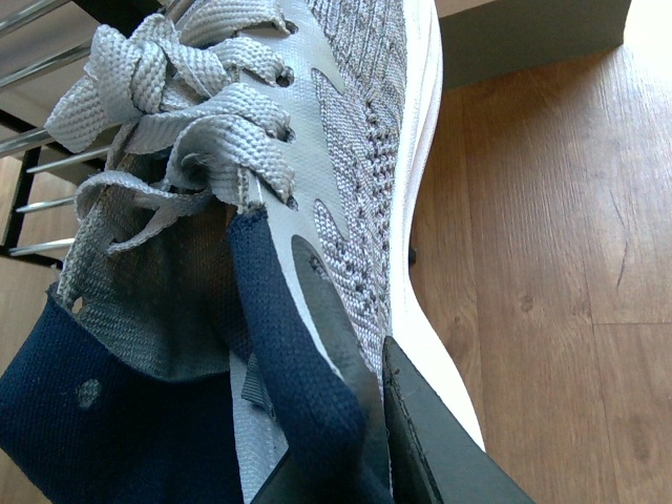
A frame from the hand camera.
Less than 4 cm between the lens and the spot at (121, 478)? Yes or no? No
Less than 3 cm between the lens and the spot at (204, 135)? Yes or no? No
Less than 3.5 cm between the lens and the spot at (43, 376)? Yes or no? No
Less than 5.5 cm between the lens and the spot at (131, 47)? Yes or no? No
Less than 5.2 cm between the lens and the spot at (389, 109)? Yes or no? No
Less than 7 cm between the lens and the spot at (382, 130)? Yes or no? No
